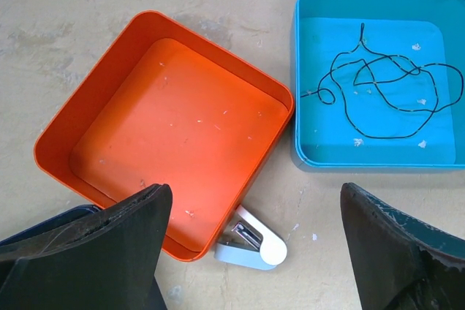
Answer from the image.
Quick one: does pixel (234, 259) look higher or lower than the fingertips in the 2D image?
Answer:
Lower
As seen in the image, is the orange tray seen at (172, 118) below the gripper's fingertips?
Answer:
No
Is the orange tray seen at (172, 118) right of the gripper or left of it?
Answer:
Left
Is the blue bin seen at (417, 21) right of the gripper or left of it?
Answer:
Right
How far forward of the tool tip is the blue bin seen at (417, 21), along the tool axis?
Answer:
Around 275 millimeters
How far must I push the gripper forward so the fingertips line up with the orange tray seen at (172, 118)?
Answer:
Around 168 millimeters
